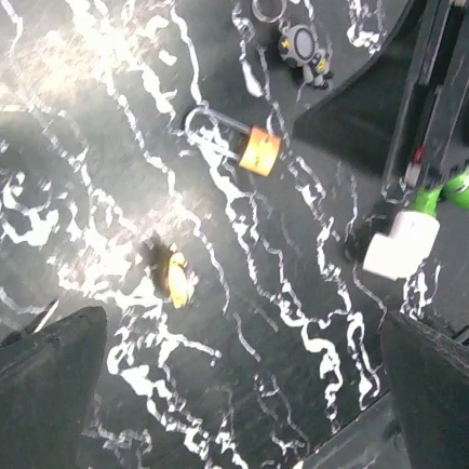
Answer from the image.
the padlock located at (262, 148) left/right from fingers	Right: 1.2 cm.
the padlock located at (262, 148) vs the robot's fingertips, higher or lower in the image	Higher.
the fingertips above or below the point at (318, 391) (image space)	Above.
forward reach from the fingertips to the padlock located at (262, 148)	20.4 cm.
